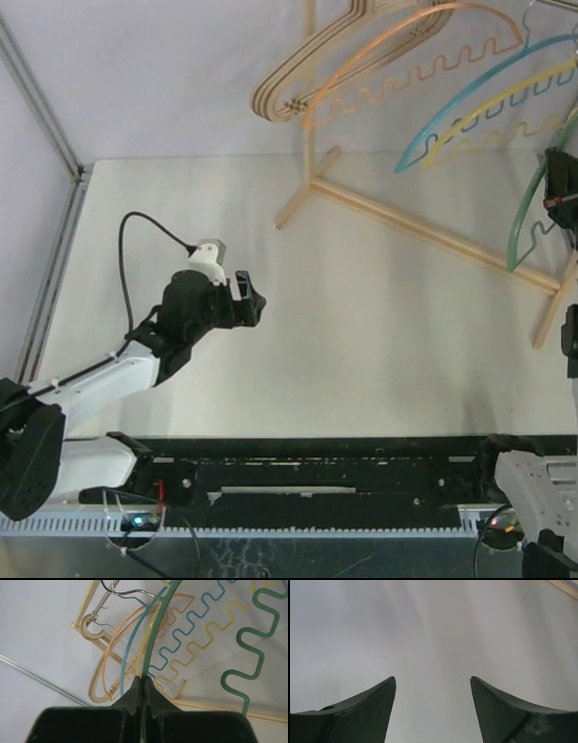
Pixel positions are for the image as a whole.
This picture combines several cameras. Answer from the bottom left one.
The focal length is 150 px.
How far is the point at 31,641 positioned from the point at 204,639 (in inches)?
33.37

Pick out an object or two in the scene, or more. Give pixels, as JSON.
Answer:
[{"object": "orange hanger", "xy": [104, 661]}, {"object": "green hanger", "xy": [261, 663]}, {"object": "yellow hanger", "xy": [228, 609]}]

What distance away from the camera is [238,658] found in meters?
0.640

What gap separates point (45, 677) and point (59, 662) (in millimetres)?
201

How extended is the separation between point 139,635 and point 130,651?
104 millimetres

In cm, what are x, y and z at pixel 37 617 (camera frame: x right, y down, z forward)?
(-48.2, -19.6, 64.5)

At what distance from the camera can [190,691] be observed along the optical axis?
0.737 metres

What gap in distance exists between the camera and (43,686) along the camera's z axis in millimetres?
921

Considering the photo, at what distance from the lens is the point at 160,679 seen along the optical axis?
32.49 inches

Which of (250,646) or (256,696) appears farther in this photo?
(250,646)

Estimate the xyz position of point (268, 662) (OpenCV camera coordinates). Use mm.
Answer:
(455, 3, 536)

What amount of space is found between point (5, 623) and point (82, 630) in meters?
0.523

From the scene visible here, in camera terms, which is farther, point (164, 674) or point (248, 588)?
point (164, 674)

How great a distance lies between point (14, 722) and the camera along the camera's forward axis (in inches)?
29.53

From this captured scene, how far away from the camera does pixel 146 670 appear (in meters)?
0.146

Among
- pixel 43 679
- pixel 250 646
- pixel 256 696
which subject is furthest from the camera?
pixel 43 679

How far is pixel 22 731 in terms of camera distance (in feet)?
2.468

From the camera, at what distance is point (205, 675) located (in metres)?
0.724
